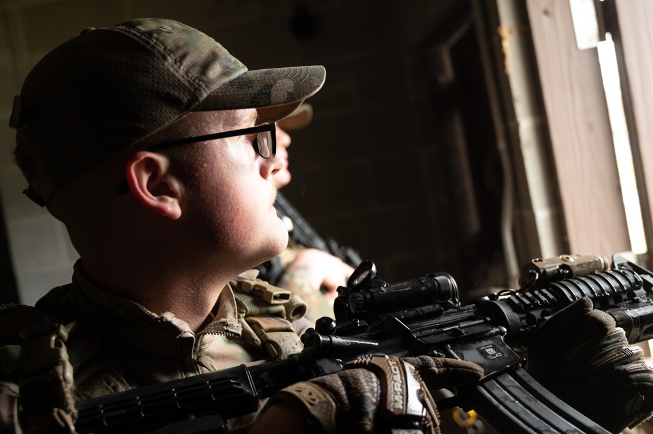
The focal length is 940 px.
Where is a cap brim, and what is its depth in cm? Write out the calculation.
Position in the image: (267, 92)
Edges: (192, 109), (324, 79)
Size in the image = sqrt((324 - 192)^2 + (109 - 79)^2) = 135 px
Physical size ≈ 11.6 cm
Distance from the camera = focal length * physical size / size in the image = 940 * 11.6 / 135 = 80.8 cm
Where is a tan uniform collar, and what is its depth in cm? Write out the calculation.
Position in the image: (145, 320)
Edges: (73, 305), (239, 334)
Size in the image = sqrt((239 - 73)^2 + (334 - 305)^2) = 169 px
Physical size ≈ 14.0 cm
Distance from the camera = focal length * physical size / size in the image = 940 * 14.0 / 169 = 77.9 cm
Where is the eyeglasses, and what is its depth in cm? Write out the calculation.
Position in the image: (259, 143)
Edges: (117, 187), (276, 132)
Size in the image = sqrt((276 - 117)^2 + (187 - 132)^2) = 168 px
Physical size ≈ 14.5 cm
Distance from the camera = focal length * physical size / size in the image = 940 * 14.5 / 168 = 81.1 cm
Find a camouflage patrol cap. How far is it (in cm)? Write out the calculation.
Position in the image: (134, 94)
Edges: (9, 123), (323, 68)
Size in the image = sqrt((323 - 9)^2 + (123 - 68)^2) = 319 px
Physical size ≈ 25.9 cm
Distance from the camera = focal length * physical size / size in the image = 940 * 25.9 / 319 = 76.3 cm
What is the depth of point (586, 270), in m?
0.916
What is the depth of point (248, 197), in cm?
79.3
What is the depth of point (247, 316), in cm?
88.0
